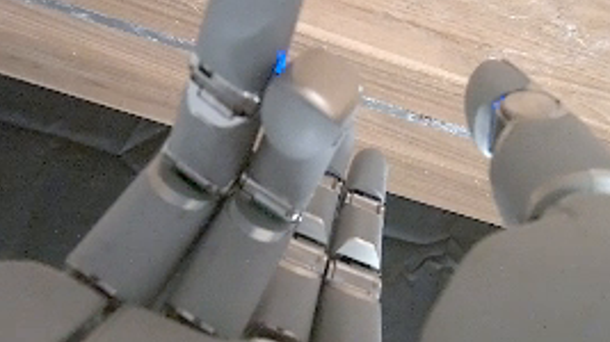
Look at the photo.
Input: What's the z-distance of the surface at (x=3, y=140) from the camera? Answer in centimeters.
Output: About 60.5 cm.
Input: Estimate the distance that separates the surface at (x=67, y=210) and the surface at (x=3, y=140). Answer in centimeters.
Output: About 10.7 cm.
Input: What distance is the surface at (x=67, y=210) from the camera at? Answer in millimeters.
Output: About 595 mm.
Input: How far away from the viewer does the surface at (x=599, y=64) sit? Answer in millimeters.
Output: About 264 mm.
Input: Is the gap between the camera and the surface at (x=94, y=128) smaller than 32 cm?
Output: No.
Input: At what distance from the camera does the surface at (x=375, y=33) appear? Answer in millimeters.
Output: About 297 mm.
